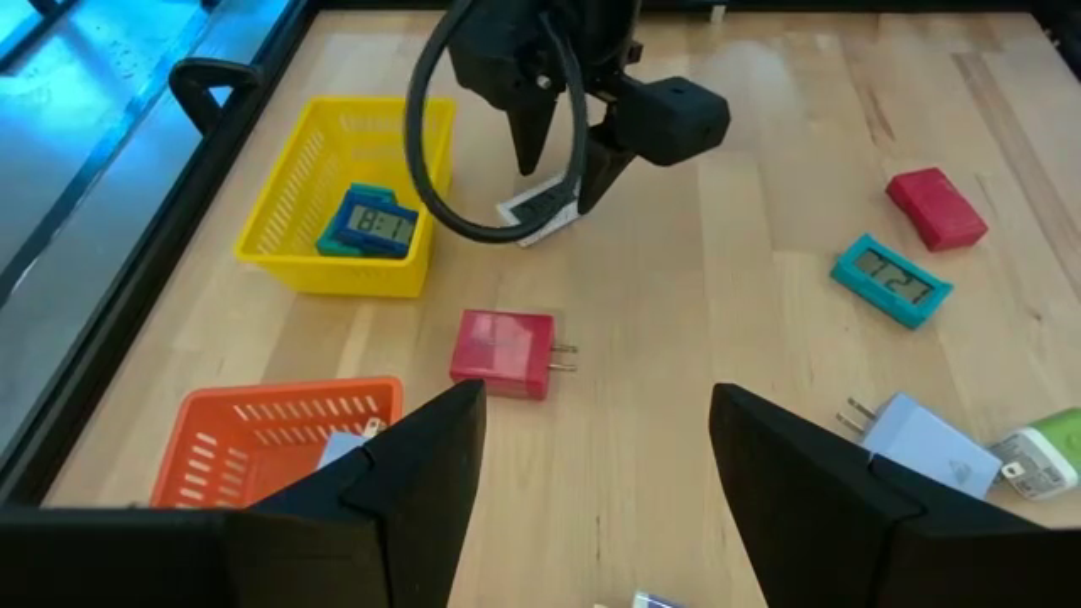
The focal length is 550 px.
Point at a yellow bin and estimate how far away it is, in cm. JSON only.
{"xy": [343, 152], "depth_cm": 43.1}
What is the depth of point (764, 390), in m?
0.326
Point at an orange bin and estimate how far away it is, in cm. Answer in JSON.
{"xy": [254, 431], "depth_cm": 29.9}
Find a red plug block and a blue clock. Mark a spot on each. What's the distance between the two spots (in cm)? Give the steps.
Red plug block: pixel (951, 227), depth ~ 36.4 cm
Blue clock: pixel (875, 272), depth ~ 35.2 cm
Offset in the image plane ~ 6.7 cm
Depth offset = 36.4 - 35.2 = 1.2 cm
Total distance = sqrt(offset in the image plane**2 + depth offset**2) = sqrt(6.7**2 + 1.2**2) = 6.8 cm
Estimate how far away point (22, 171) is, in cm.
172.7
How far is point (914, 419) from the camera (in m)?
0.284
